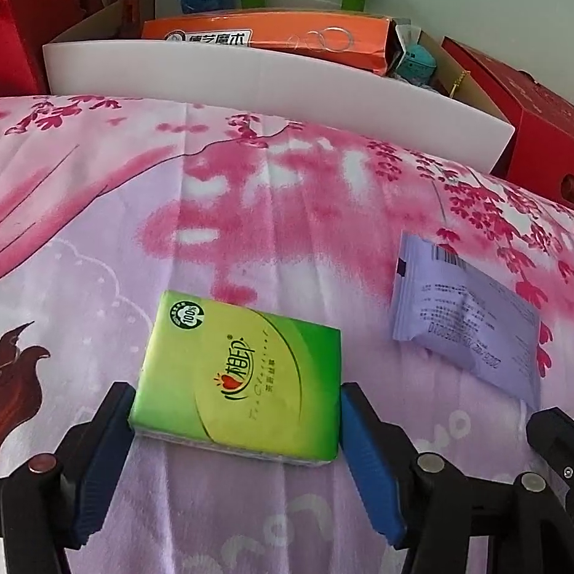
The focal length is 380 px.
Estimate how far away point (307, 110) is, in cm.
25.8
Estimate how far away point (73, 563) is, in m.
0.089
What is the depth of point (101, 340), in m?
0.136
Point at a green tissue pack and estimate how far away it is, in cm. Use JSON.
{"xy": [232, 379], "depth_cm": 10.9}
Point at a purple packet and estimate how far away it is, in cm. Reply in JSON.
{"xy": [447, 306], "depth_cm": 14.2}
